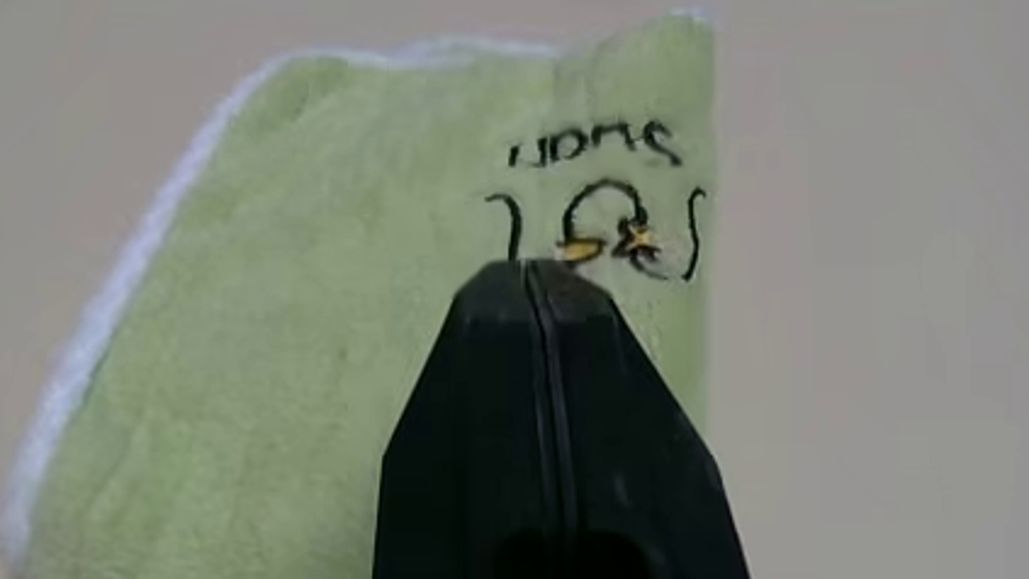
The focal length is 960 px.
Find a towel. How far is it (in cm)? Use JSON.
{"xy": [190, 509], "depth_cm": 20.5}
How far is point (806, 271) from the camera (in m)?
0.249
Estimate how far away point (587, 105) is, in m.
0.260
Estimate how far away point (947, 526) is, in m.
0.200
